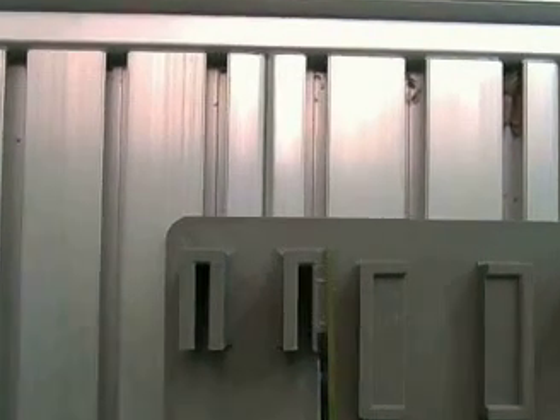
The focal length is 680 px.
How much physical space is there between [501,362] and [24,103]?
0.212m

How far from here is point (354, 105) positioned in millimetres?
274

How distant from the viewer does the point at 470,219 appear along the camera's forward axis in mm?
268

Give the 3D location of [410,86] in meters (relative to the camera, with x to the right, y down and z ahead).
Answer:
(0.053, -0.050, 0.283)

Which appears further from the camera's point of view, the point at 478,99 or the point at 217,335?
the point at 478,99

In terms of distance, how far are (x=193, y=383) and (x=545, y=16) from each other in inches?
8.02

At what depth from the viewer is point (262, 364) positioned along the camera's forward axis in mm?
251

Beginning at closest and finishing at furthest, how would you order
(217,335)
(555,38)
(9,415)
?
(217,335) → (9,415) → (555,38)

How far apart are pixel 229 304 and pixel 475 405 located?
0.101 m

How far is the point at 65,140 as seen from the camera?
27.1 cm

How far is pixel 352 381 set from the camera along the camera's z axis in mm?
247

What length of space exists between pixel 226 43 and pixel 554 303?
16.3cm

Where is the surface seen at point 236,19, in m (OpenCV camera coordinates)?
(-0.017, -0.075, 0.278)

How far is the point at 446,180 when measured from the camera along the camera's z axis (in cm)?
27.1

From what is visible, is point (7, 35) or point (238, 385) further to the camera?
point (7, 35)

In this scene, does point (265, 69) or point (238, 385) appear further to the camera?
point (265, 69)

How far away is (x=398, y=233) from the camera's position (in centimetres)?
25.9

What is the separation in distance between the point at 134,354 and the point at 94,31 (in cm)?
12.8

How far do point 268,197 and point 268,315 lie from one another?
4.7cm

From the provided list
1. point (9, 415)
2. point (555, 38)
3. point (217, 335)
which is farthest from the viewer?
point (555, 38)

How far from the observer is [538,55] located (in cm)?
28.0

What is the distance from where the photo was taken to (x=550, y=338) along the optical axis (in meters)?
0.255

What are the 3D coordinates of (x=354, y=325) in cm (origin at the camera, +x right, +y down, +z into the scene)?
(2.8, 4.3, 24.9)
